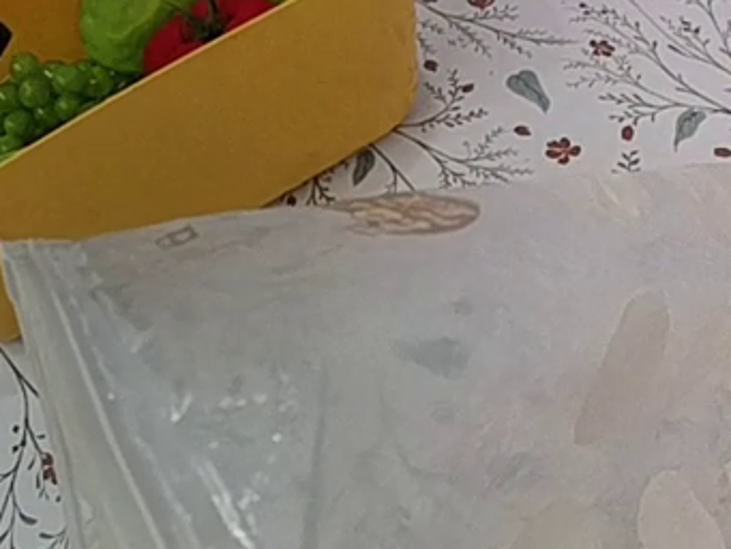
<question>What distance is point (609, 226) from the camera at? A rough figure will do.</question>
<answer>13 inches.</answer>
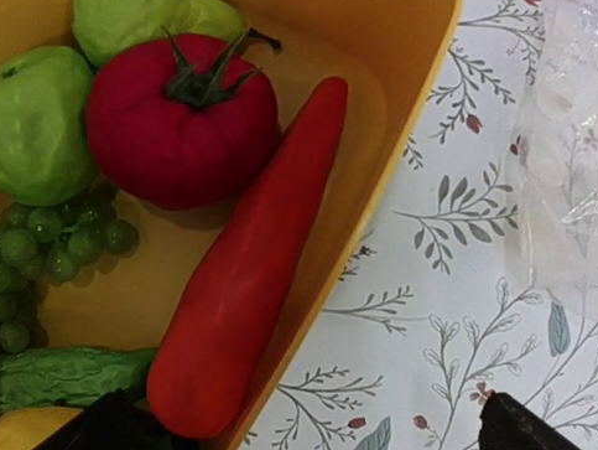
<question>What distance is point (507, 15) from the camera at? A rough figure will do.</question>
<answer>8 inches.</answer>
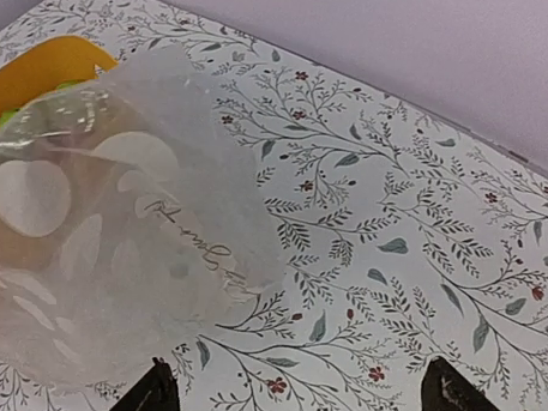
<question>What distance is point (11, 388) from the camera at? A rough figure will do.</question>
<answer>13 inches.</answer>
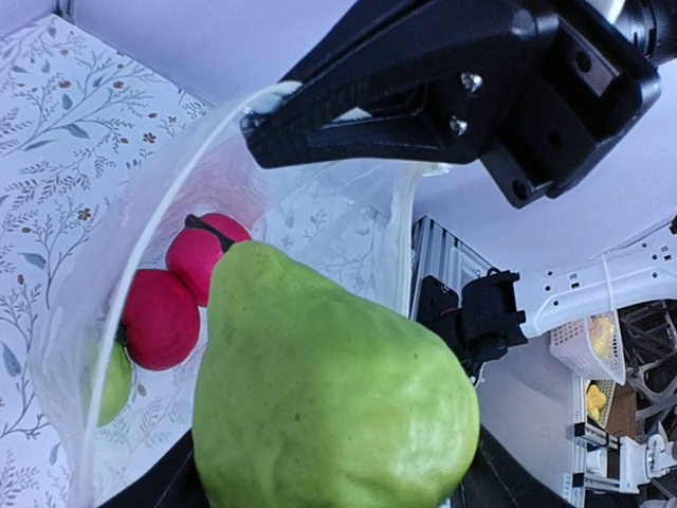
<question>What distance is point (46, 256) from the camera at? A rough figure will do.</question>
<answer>10 inches.</answer>
